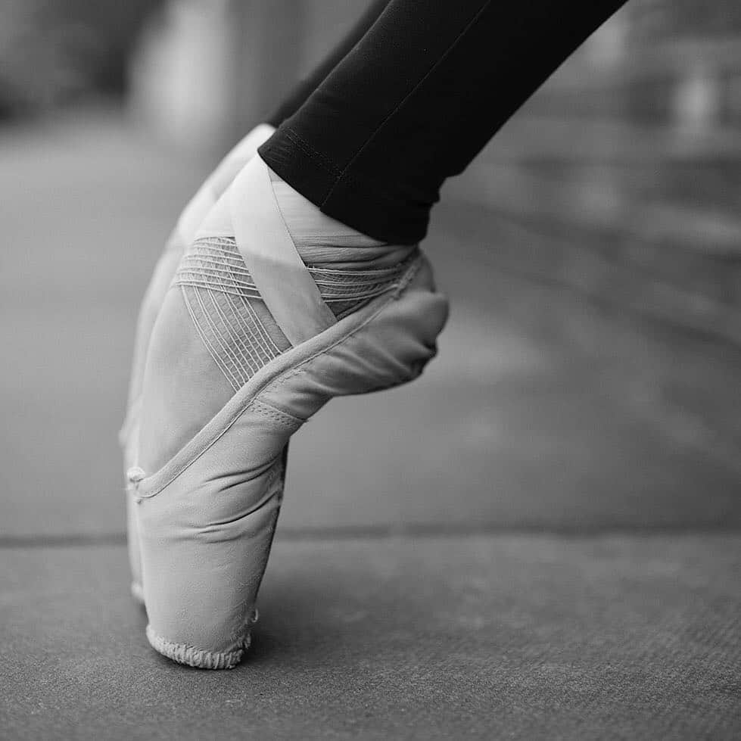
Input: Does the elastic strap at 275,256 measure wider than 0.05 m across?
Output: No.
